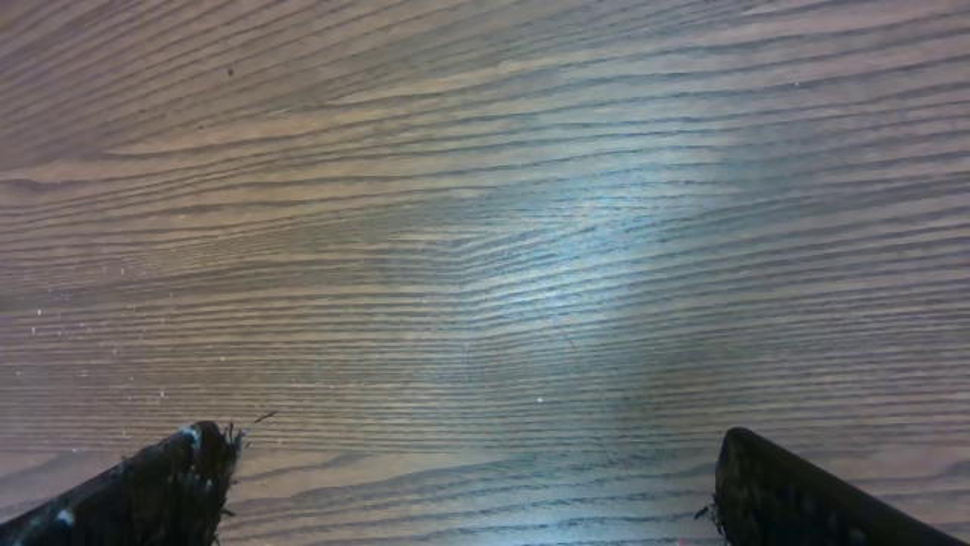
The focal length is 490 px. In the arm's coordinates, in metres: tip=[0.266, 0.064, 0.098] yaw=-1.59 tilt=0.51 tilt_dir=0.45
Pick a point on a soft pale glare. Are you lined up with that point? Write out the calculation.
Soft pale glare: at (608, 260)
Where the gripper would land: (548, 363)
Offset right in the picture ≈ 0.023 m
Offset up in the picture ≈ 0.041 m
Picture right, in the arm's axes = (cos(yaw), sin(yaw)) = (cos(-1.59), sin(-1.59)) = (-0.019, -1.000)
Picture up, in the arm's axes = (-sin(yaw), cos(yaw)) = (1.000, -0.019)
Move = offset right × picture right + offset up × picture up = 0.023 × (-0.019, -1.000) + 0.041 × (1.000, -0.019) = (0.041, -0.024) m
Goal = tip + move = (0.266, 0.064) + (0.041, -0.024) = (0.307, 0.040) m
Length of the move = √(0.041² + (-0.024)²) = 0.048 m
Lined up (within 0.02 m)? 0.048 ≥ 0.02, so no
